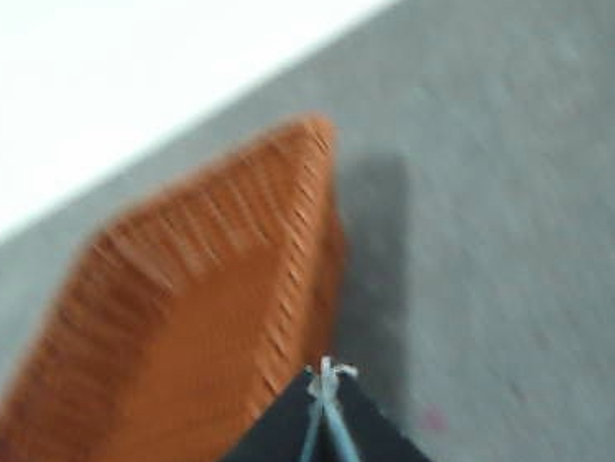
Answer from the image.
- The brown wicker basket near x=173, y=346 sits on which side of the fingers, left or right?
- left
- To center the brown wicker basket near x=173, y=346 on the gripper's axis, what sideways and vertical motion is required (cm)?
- left 9.4 cm, down 14.5 cm
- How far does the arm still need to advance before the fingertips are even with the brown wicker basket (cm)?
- around 28.5 cm
